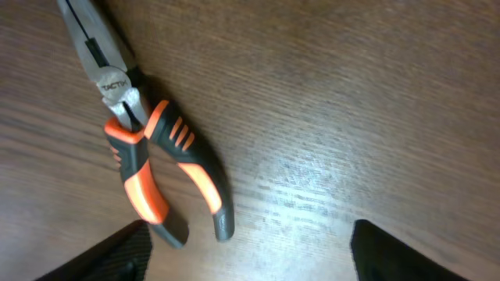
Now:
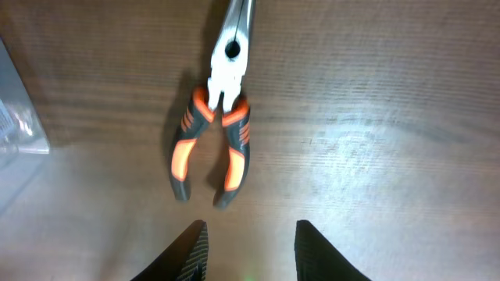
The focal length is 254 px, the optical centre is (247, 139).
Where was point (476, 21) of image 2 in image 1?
[439, 147]
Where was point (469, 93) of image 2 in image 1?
[423, 206]
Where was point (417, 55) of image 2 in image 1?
[385, 162]
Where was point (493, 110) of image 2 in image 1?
[439, 225]
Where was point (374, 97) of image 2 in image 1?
[338, 190]
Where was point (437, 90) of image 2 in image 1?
[396, 197]
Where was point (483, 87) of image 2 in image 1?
[435, 204]
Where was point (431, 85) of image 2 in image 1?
[391, 191]
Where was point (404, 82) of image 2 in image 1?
[368, 183]
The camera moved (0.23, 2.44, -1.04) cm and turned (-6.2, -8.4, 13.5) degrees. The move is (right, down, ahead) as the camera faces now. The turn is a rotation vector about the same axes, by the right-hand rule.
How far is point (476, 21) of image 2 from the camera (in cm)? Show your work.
Same point in image 1: (439, 147)
Lens distortion: small
Corrected for the turn = (439, 147) rotated by (6.2, 8.4, -13.5) degrees = (501, 62)
Parallax in y = 62 - 21 = 41 px
Pixels from centre = 62 - 139 = -77 px
Depth = (focal length * move down - pixels from centre * move ahead) / parallax = (254 * 2.44 - (-77) * (-1.04)) / 41 = (619.76 - 80.08) / 41 = 539.68 / 41 = 13.2 cm
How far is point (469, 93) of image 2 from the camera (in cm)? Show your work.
Same point in image 1: (423, 206)
Lens distortion: small
Corrected for the turn = (423, 206) rotated by (6.2, 8.4, -13.5) degrees = (491, 132)
Parallax in y = 132 - 93 = 39 px
Pixels from centre = 132 - 139 = -7 px
Depth = (focal length * move down - pixels from centre * move ahead) / parallax = (254 * 2.44 - (-7) * (-1.04)) / 39 = (619.76 - 7.28) / 39 = 612.48 / 39 = 15.7 cm
